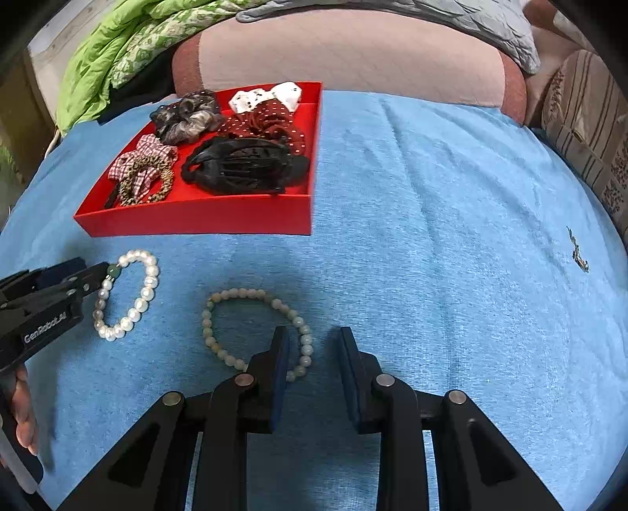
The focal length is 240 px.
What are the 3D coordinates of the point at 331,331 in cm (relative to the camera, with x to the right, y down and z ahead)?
(1.2, 3.3, 12.8)

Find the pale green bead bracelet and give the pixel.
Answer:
(220, 310)

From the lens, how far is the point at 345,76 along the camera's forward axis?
12.99 inches

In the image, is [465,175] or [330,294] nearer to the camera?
[330,294]

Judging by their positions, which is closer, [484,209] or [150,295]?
[150,295]

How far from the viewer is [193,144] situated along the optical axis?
0.766 ft

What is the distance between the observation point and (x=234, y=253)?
157 millimetres

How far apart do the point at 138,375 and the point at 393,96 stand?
19.11 inches

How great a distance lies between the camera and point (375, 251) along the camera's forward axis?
15.4cm

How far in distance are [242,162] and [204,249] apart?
6.7cm

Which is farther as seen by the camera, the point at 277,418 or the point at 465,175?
the point at 465,175

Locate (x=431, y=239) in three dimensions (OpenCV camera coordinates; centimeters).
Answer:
(8.7, -2.3, 15.7)

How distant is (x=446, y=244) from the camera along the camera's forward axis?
153mm

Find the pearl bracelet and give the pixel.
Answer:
(146, 291)

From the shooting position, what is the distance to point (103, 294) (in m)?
0.136

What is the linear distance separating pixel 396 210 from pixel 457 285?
2.84 inches

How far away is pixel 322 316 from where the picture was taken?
0.133 meters

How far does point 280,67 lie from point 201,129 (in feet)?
0.789

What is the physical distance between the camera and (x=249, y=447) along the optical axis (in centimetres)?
9.6
